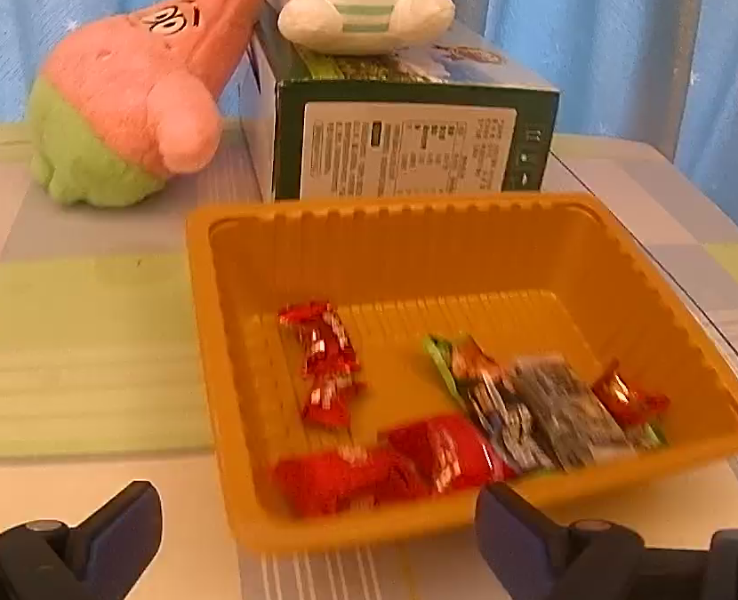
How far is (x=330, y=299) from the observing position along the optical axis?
15.82 inches

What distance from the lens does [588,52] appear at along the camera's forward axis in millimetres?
754

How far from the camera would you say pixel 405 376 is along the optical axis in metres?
0.37

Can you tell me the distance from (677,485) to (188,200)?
0.40m

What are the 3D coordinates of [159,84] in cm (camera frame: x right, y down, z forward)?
(-14.6, -15.4, 43.7)

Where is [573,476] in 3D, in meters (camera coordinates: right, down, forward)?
(0.086, 0.072, 0.260)

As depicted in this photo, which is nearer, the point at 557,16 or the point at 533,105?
the point at 533,105

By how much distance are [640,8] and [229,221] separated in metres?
0.59

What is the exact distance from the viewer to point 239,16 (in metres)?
0.49

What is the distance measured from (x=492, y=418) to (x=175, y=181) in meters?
0.33

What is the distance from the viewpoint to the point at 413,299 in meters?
0.42

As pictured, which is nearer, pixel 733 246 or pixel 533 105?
pixel 533 105

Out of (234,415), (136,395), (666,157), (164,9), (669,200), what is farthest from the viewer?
(666,157)

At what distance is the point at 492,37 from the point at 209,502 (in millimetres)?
642

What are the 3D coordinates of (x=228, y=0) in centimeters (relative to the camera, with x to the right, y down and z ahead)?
(-10.7, -23.9, 48.1)

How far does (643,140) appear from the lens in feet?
2.47

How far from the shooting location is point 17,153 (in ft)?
1.78

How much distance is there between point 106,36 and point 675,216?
52.8 cm

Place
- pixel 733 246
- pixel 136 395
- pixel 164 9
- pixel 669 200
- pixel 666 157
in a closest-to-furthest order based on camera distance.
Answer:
pixel 136 395
pixel 164 9
pixel 733 246
pixel 669 200
pixel 666 157

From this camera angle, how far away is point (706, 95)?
0.76 meters

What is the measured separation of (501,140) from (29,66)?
62.9 centimetres

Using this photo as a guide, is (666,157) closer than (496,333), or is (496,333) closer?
(496,333)

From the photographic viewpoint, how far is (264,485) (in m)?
0.27
